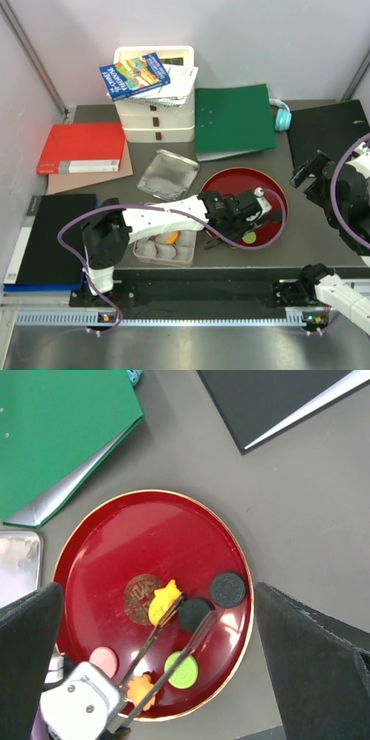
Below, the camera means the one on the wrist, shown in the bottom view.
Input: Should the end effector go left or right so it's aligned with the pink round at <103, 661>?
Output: Left.
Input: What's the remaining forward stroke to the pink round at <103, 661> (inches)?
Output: 3.4 in.
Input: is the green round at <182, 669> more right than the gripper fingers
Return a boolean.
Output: True
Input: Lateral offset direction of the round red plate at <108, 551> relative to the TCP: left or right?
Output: Left.
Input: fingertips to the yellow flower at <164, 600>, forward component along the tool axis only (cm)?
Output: 13.6 cm.
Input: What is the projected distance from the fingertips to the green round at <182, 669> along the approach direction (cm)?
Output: 6.0 cm.
